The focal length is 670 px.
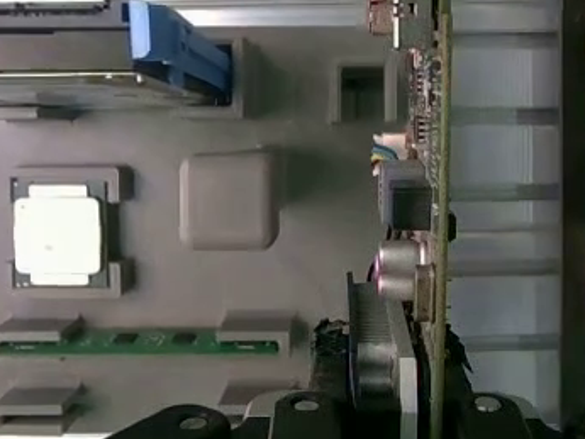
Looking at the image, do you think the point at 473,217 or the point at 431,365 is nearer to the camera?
the point at 431,365

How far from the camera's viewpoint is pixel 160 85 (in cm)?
21.9

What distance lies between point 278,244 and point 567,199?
14.7cm

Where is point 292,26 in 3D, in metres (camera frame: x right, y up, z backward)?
(0.000, 0.098, -0.334)

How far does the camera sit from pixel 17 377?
0.364 meters

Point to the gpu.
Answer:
(436, 161)

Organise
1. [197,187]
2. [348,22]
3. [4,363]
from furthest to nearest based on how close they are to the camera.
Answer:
1. [4,363]
2. [348,22]
3. [197,187]

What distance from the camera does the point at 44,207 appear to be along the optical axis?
33.8 centimetres

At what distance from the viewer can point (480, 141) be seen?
33.8cm

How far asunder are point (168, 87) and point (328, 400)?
0.468 ft

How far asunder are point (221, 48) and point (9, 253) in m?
0.155

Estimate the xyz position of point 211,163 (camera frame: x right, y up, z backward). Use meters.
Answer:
(-0.024, 0.017, -0.205)

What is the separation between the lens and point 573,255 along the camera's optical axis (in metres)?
0.325

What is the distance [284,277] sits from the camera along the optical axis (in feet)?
1.148

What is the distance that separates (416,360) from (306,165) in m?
0.225

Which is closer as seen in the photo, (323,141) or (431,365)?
(431,365)

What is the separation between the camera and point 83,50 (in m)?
0.192

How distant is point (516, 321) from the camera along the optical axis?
348 millimetres
